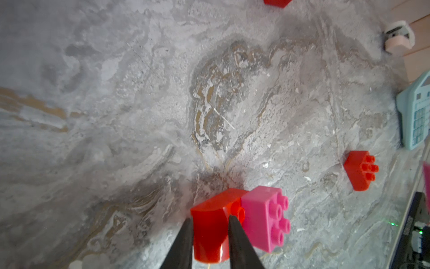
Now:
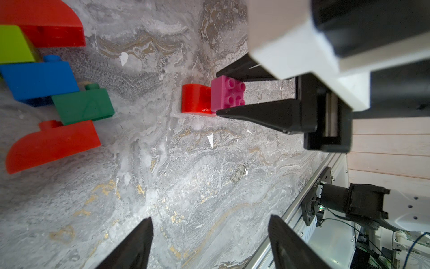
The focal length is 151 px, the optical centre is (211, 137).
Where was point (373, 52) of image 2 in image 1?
out of view
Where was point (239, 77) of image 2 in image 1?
moved
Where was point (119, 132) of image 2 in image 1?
out of view
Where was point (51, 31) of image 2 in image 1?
out of view
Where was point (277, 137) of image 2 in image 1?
[341, 206]
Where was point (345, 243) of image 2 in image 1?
out of view
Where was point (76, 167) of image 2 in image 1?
out of view
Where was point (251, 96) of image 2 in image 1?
[293, 176]
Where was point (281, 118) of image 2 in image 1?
moved
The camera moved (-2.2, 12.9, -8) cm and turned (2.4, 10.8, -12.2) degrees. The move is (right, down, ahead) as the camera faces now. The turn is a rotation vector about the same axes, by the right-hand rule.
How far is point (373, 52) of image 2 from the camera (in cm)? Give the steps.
In image 1: out of view, so can't triangulate
Depth ≈ 4.4 cm
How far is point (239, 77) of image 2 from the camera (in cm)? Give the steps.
In image 1: it moved, so can't triangulate
Depth ≈ 15.4 cm
